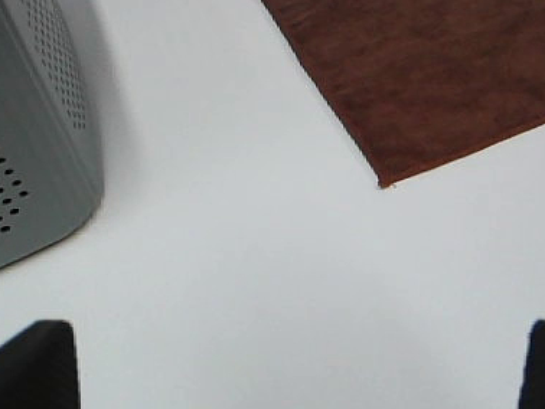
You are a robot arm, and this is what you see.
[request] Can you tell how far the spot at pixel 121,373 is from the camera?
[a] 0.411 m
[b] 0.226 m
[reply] a
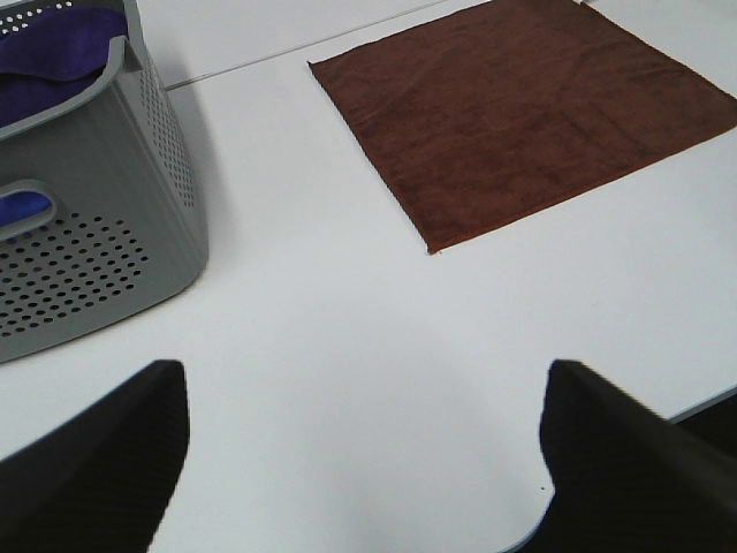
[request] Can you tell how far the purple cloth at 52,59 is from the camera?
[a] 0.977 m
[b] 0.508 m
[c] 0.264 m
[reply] b
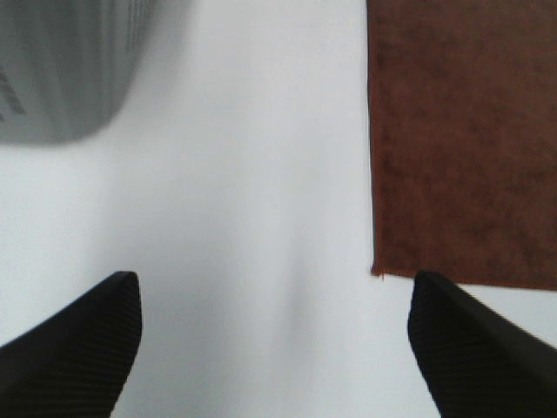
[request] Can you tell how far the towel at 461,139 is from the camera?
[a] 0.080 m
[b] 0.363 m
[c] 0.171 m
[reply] b
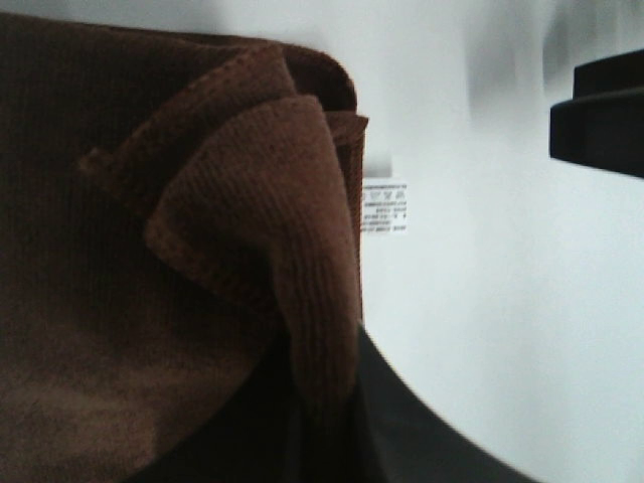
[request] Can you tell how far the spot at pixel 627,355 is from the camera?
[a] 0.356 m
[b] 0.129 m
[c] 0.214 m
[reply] a
